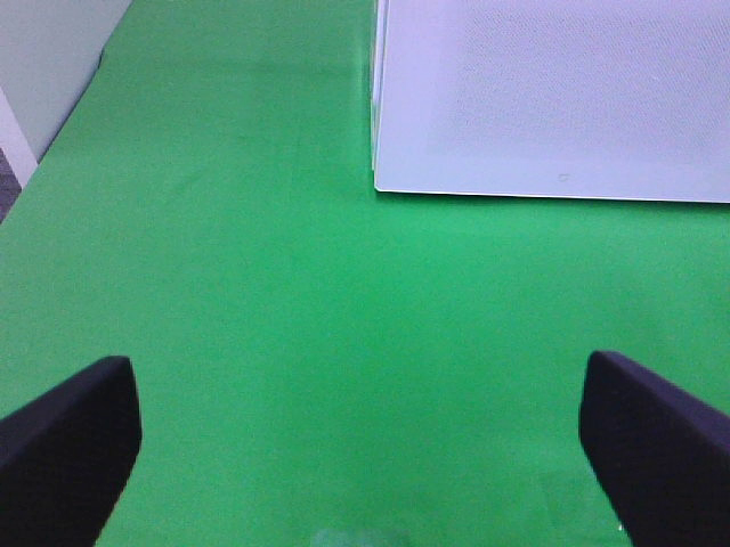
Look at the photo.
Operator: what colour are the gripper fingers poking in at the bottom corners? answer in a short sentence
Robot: the gripper fingers are black.
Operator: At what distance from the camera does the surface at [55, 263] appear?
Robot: 0.463 meters.
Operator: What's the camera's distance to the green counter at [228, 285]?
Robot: 0.448 meters.
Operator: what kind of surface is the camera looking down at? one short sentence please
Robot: it's a flat, mostly empty green surface.
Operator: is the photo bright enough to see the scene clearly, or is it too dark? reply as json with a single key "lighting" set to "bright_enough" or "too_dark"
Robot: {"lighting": "bright_enough"}
